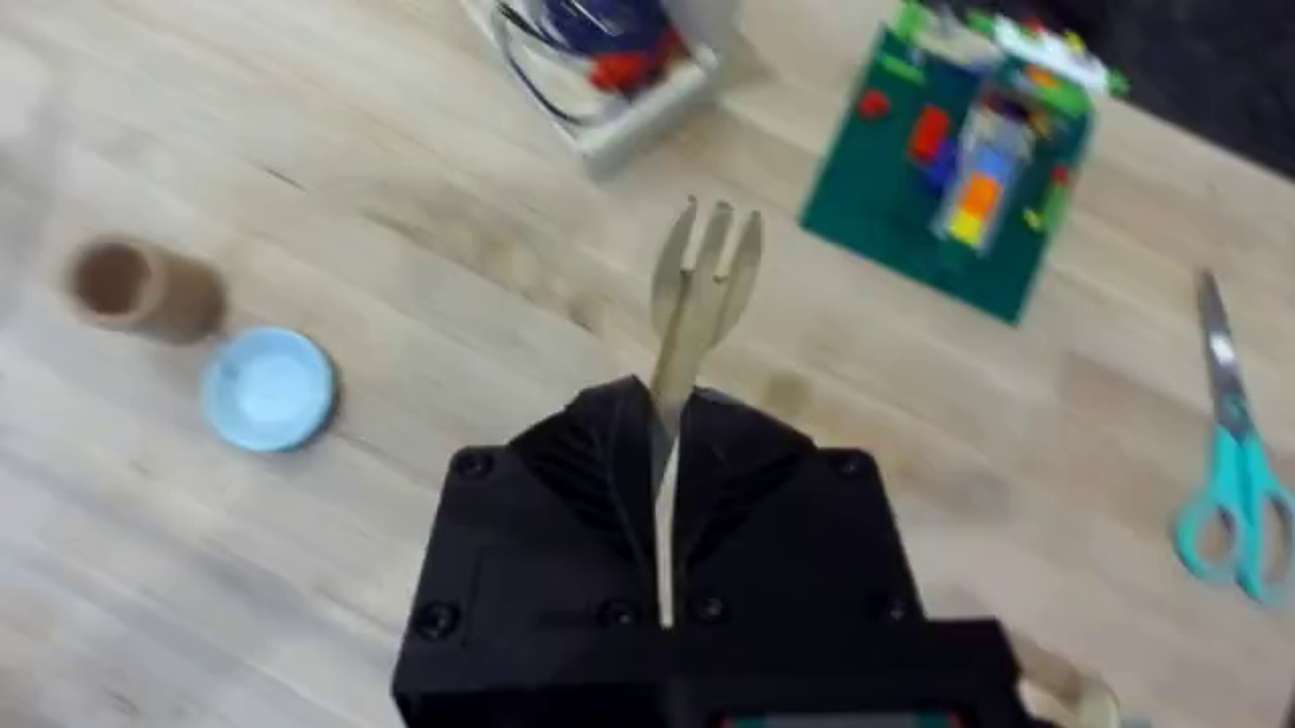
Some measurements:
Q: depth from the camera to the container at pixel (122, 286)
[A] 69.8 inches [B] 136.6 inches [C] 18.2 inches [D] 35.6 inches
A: C
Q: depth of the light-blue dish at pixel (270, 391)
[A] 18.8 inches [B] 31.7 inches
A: A
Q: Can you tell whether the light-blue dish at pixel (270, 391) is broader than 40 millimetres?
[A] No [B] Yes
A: B
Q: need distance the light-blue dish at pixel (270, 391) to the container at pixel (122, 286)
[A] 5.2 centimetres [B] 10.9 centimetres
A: B
